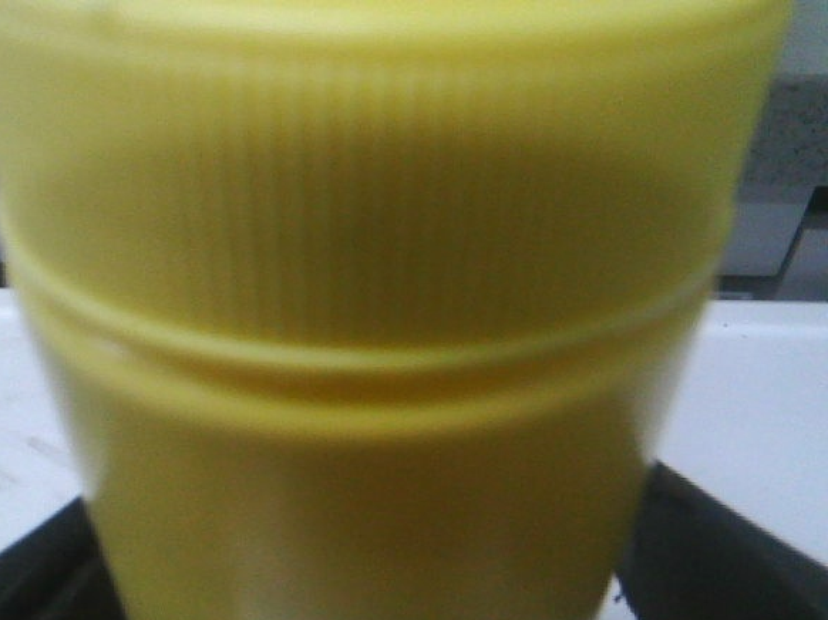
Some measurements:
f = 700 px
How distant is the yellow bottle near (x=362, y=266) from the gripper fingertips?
42 mm
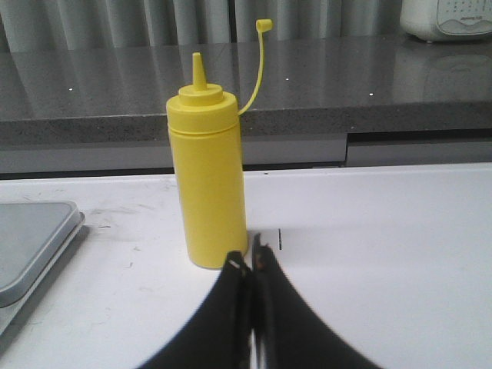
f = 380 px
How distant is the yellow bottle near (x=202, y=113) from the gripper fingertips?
203 mm
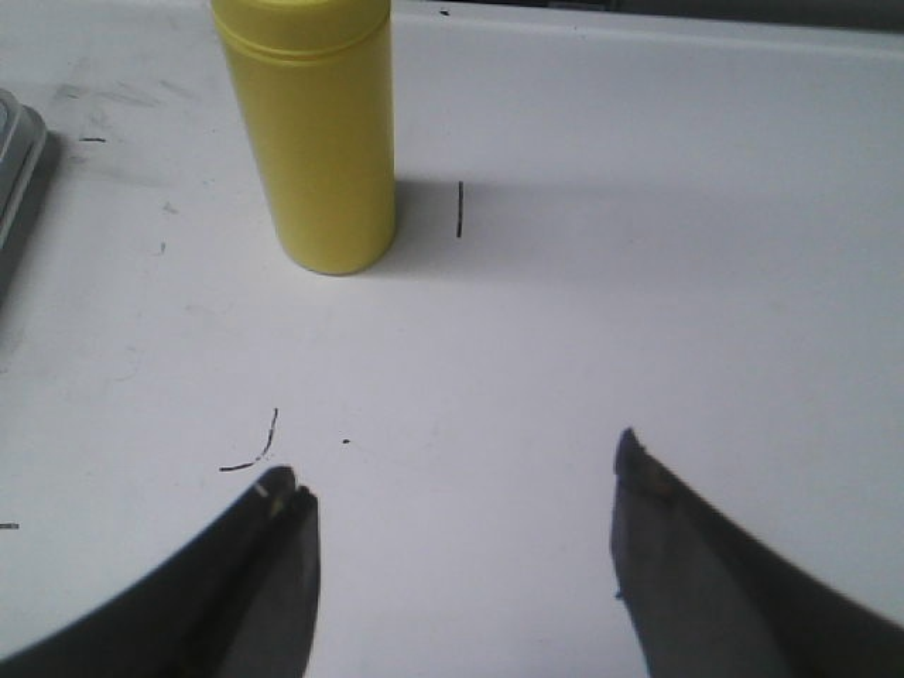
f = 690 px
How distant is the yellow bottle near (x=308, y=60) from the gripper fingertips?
175 mm
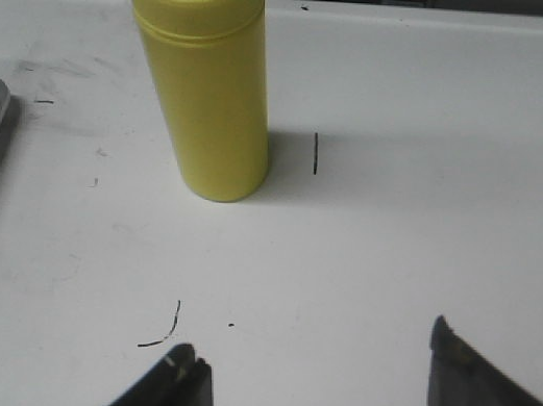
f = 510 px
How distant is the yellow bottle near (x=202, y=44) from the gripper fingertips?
175 mm
